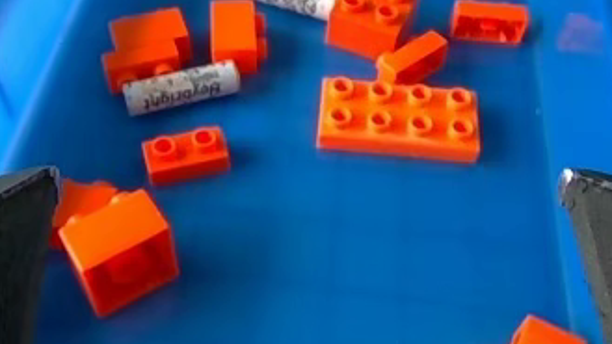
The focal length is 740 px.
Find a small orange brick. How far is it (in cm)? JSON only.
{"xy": [408, 64], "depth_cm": 27.6}
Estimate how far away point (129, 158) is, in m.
0.264
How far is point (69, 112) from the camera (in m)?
0.278
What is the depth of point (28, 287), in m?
0.086
